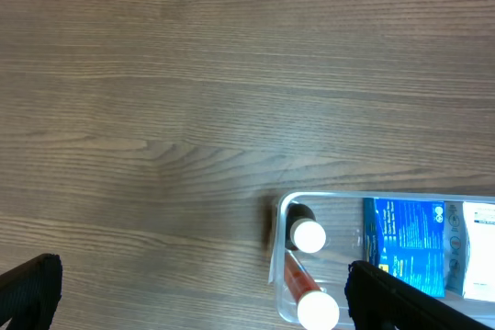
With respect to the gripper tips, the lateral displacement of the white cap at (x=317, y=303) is 3.8 inches to the right.
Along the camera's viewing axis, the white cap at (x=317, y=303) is 9.8 inches out.
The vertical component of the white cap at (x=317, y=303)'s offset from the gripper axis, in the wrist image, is 5.6 inches down.
